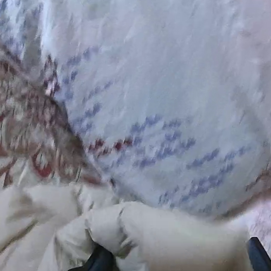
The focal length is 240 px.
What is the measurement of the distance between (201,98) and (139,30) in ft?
0.267

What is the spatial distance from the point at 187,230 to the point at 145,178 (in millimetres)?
128

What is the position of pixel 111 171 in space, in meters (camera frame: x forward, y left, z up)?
(0.241, 0.025, -0.036)

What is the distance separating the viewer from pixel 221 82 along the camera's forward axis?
19.8cm

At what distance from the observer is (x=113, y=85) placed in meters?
0.208

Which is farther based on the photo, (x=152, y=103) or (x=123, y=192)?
(x=123, y=192)

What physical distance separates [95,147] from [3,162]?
0.297 ft

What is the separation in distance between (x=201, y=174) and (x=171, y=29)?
5.67 inches

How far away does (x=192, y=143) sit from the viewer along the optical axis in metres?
0.222

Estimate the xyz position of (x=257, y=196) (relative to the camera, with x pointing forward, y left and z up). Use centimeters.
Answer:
(28.8, -16.6, -8.1)

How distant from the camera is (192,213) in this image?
0.259 m

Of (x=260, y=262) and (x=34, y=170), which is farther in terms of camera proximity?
(x=34, y=170)

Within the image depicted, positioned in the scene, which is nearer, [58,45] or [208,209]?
[58,45]

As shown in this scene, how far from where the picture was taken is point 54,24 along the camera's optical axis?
190 millimetres

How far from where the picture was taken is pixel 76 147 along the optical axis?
23.9 centimetres

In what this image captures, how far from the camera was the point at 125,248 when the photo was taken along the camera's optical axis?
0.100 metres

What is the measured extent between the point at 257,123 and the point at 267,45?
0.077m

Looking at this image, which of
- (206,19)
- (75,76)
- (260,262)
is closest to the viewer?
(260,262)

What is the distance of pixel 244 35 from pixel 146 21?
3.29 inches

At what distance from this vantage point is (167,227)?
11.1cm

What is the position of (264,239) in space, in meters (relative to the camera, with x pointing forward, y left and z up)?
(0.273, -0.178, -0.141)

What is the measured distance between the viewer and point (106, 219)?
10.7cm

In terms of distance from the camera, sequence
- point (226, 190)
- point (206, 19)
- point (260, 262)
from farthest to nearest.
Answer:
point (226, 190), point (206, 19), point (260, 262)
